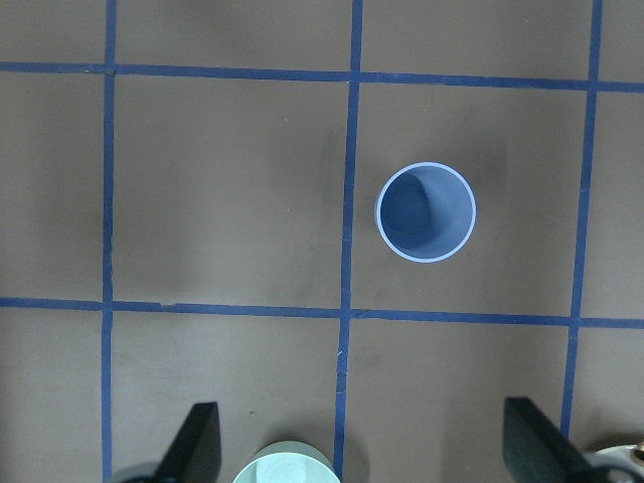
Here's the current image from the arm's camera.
**How far are the gripper fingertips from the blue cup? (in mm)**
332 mm

